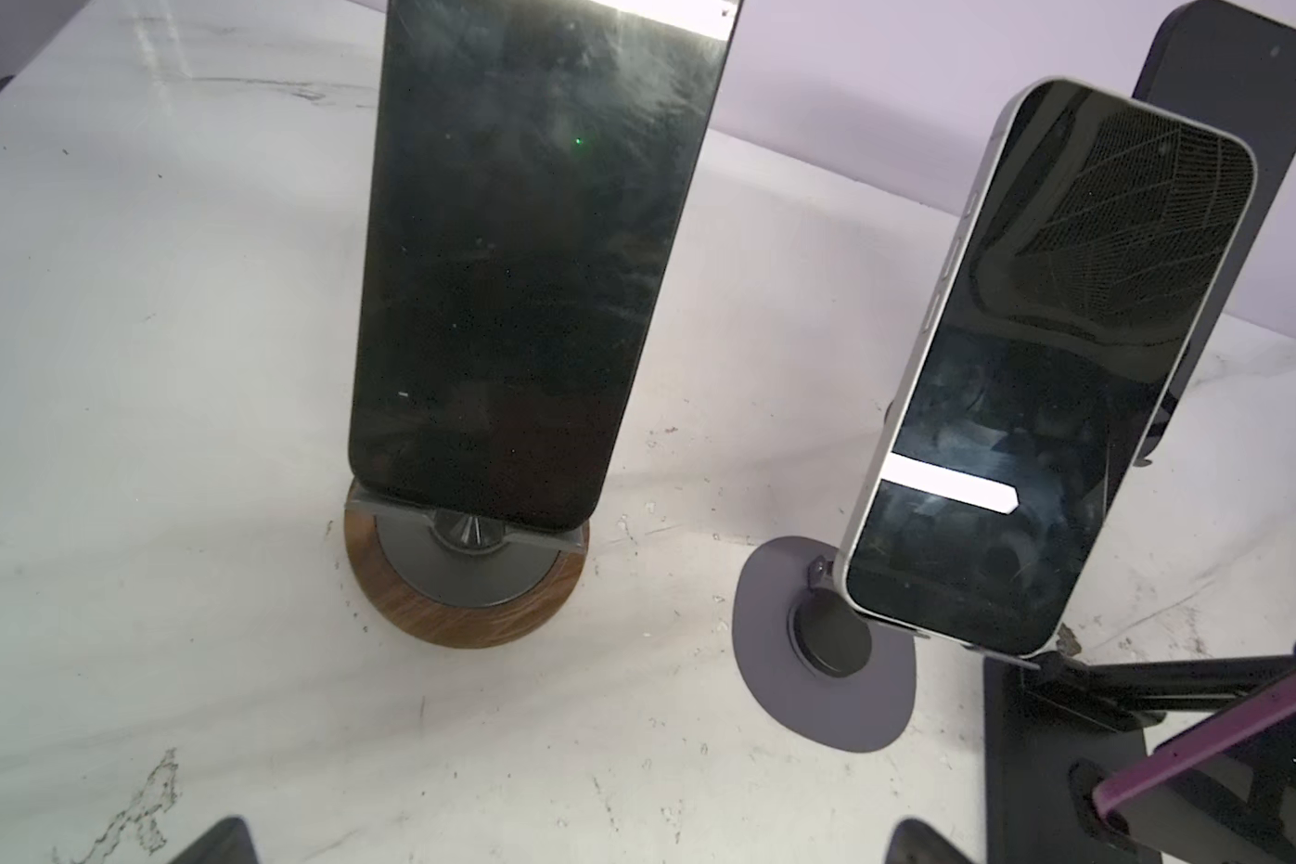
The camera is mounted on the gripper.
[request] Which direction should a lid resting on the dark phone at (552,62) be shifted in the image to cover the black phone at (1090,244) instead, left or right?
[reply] right
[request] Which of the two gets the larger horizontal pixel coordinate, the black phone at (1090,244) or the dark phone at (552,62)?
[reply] the black phone
